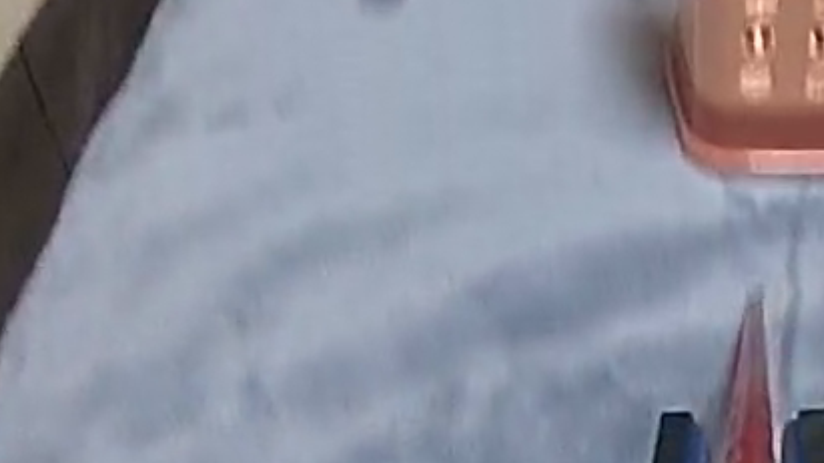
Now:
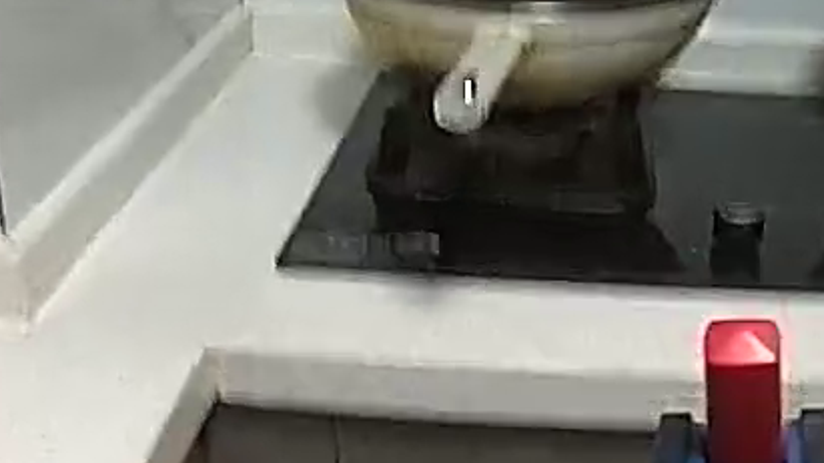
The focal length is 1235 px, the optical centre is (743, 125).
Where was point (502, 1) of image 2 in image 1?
out of view
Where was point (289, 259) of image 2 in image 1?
out of view
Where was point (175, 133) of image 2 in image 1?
out of view
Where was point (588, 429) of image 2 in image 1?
out of view
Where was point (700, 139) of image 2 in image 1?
out of view
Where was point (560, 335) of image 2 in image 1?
out of view
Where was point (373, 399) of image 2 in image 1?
out of view
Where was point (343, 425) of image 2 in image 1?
out of view
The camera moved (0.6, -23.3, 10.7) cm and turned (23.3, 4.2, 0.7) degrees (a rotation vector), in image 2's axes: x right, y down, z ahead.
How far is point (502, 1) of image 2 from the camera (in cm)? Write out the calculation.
Same point in image 1: out of view, so can't triangulate
Depth ~ 91.7 cm
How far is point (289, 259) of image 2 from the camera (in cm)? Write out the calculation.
Same point in image 1: out of view, so can't triangulate
Depth ~ 84.1 cm
